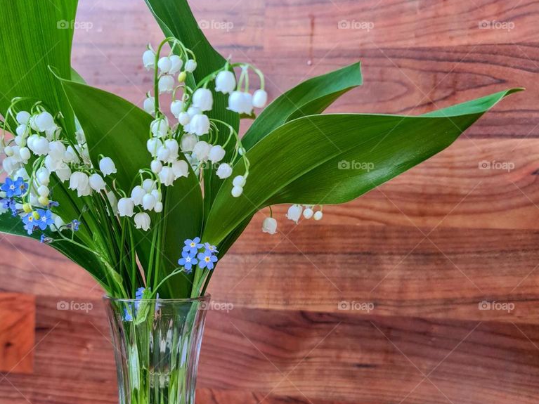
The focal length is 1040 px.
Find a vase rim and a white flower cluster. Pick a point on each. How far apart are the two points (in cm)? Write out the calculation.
Vase rim: pixel (159, 299), depth ≈ 43.6 cm
White flower cluster: pixel (195, 117), depth ≈ 38.9 cm
Gap across the image ≈ 7.1 cm
Depth gap = 43.6 - 38.9 = 4.7 cm
Total distance = sqrt(gap across the image^2 + depth gap^2) = sqrt(7.1^2 + 4.7^2) = 8.5 cm
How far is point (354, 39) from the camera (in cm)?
52.7
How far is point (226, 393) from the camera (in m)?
0.549
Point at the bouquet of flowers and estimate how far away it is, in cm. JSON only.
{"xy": [145, 169], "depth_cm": 42.1}
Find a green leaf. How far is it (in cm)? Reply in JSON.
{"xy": [336, 158], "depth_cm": 41.3}
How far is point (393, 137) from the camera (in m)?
0.405
